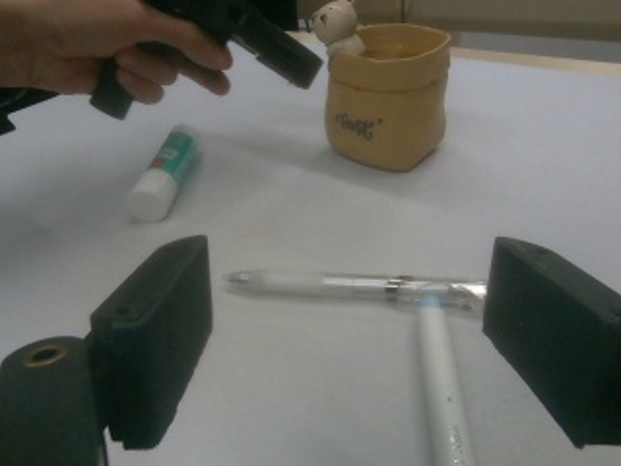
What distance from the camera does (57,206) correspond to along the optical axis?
30.7 centimetres

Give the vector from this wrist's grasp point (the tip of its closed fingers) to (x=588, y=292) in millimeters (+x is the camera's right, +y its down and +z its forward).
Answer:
(39, 4, -40)

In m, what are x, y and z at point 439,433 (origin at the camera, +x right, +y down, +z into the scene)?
(0.045, 0.069, 0.145)

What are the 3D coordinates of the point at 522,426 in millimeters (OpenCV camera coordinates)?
(77, 70, 152)

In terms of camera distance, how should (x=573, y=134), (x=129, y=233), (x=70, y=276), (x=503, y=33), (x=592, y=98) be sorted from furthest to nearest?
(x=503, y=33), (x=592, y=98), (x=573, y=134), (x=129, y=233), (x=70, y=276)

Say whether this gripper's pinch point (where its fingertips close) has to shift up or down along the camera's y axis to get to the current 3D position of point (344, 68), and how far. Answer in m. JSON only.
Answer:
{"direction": "up", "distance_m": 0.109}

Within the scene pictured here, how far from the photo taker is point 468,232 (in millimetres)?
237

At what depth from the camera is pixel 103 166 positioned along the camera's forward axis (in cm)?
35.0

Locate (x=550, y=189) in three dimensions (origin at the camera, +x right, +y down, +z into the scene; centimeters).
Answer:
(14.7, -2.7, 25.8)

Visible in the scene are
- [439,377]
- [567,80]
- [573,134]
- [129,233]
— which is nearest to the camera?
[439,377]

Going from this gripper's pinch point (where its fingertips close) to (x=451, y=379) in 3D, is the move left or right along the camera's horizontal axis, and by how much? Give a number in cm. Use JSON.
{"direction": "right", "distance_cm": 4.4}

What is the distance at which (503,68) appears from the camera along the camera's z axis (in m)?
0.416

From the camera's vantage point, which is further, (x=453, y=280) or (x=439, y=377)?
(x=453, y=280)

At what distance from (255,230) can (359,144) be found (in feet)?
0.310

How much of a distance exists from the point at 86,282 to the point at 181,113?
9.15 inches

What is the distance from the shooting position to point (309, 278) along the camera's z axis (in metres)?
0.219

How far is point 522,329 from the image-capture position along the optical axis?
0.084 metres

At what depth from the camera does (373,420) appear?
6.31 inches

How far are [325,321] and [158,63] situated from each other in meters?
0.198

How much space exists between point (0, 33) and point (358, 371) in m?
0.258

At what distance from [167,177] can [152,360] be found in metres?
0.233

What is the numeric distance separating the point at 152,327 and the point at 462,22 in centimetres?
182.5

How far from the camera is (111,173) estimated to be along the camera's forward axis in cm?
33.9

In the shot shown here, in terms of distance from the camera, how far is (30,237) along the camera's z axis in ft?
0.921

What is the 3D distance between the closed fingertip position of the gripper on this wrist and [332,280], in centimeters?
10.5

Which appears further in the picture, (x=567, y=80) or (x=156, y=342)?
(x=567, y=80)

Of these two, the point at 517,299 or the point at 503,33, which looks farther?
the point at 503,33
